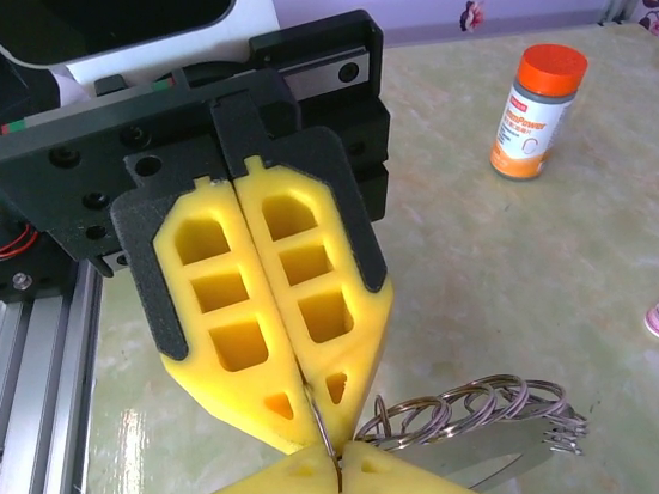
A grasp on the orange-capped bottle requires a jaw opening of about 5 cm.
The z-distance from the camera to the orange-capped bottle is 37 cm.
